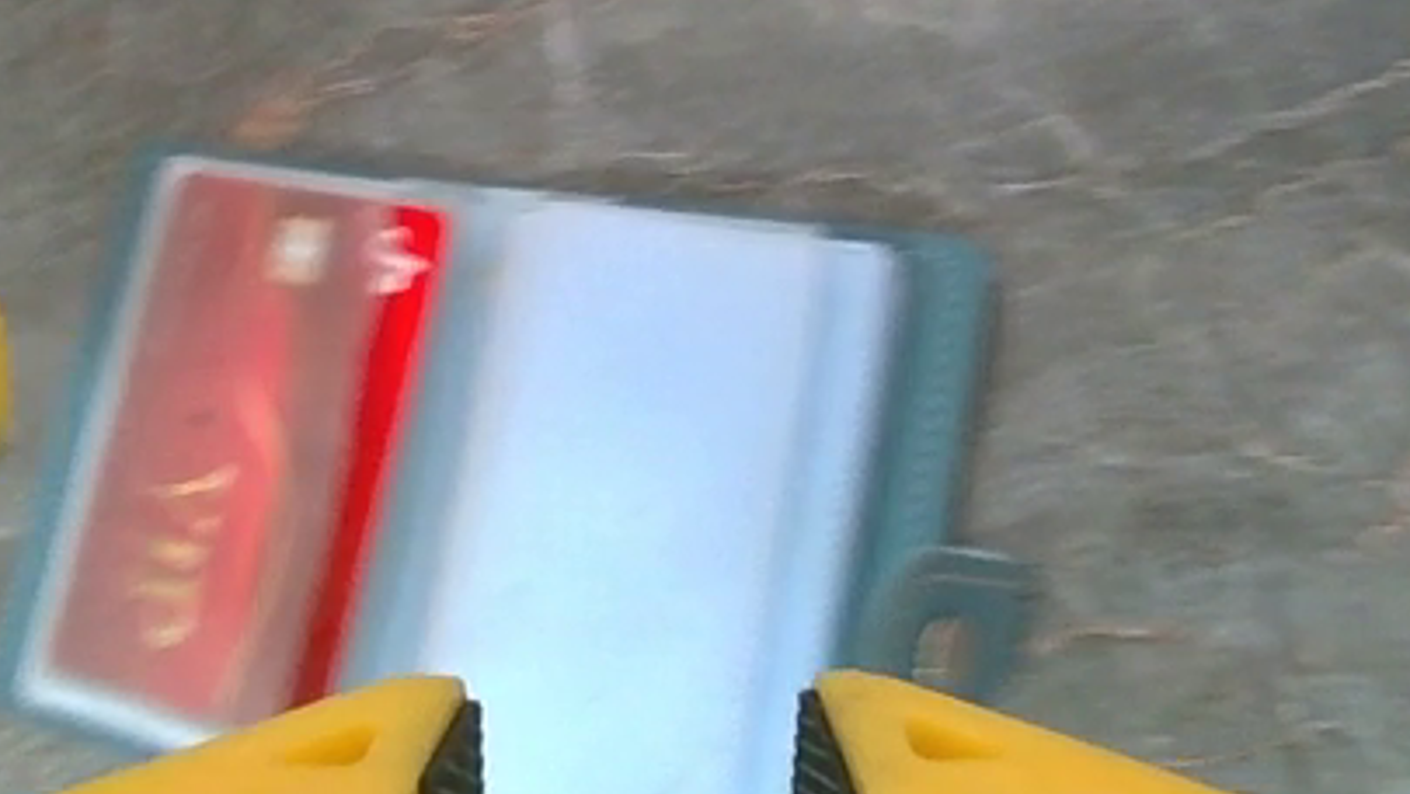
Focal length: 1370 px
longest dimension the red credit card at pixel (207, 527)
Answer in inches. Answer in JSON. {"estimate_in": 3}
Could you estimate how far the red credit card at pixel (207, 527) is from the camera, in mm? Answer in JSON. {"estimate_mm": 219}
